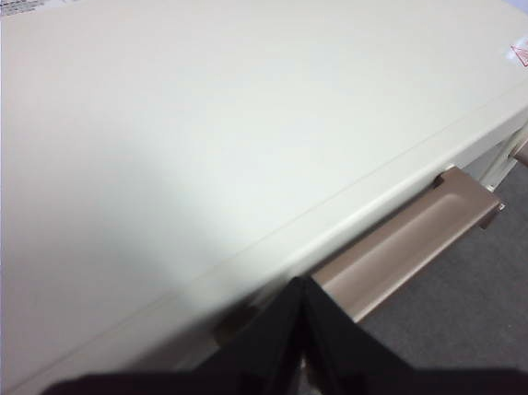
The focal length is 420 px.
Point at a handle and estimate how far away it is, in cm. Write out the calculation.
Location: (365, 273)
Opposite edges: (390, 218), (425, 263)
Apparent size = √((425 − 390)² + (263 − 218)²) = 57 px
True size ≈ 2.3 cm
Distance from the camera = focal length × true size / apparent size = 420 × 2.3 / 57 = 16.9 cm
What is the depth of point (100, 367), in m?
0.108
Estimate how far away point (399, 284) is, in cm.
15.4
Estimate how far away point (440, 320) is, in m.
0.356
